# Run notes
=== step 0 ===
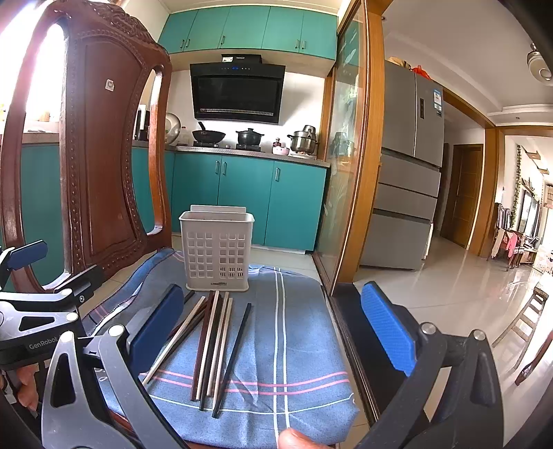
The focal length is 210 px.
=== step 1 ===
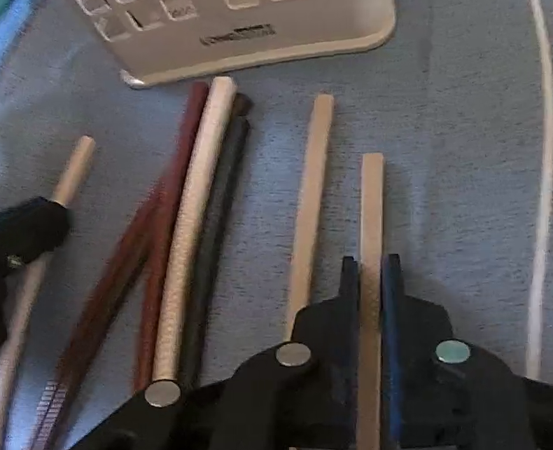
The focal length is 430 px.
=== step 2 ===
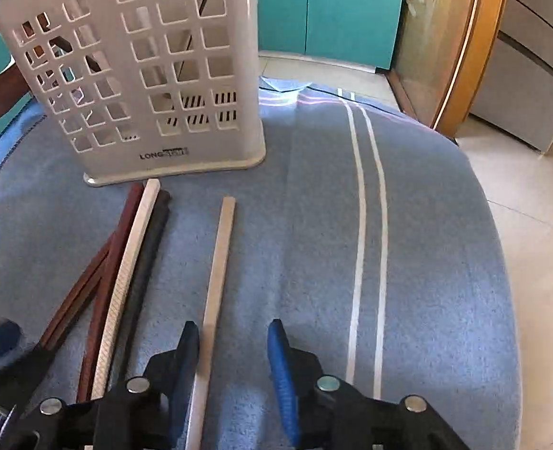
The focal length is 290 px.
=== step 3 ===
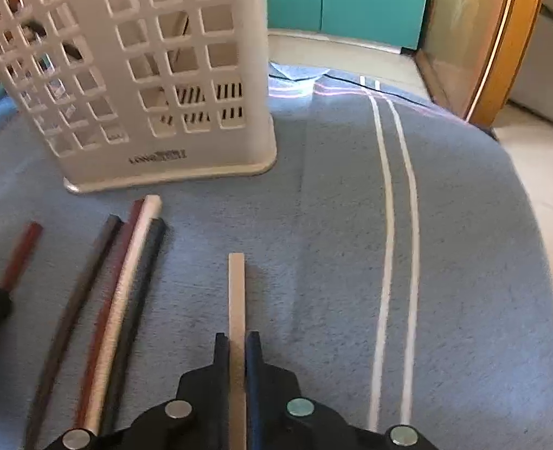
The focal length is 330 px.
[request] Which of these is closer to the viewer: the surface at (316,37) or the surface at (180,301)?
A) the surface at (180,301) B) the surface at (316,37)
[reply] A)
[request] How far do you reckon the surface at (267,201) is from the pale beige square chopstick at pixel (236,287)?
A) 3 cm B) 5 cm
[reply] B)
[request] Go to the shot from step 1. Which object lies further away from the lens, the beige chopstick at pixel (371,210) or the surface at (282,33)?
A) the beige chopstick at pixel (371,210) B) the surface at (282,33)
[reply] B)
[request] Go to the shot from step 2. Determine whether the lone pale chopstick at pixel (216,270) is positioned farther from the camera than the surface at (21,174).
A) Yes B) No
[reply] B)
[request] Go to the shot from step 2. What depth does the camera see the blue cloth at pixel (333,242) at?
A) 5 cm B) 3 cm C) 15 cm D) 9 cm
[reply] C)
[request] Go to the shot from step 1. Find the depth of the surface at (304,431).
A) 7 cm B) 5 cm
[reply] A)
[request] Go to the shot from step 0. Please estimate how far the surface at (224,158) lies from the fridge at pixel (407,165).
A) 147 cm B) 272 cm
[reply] A)
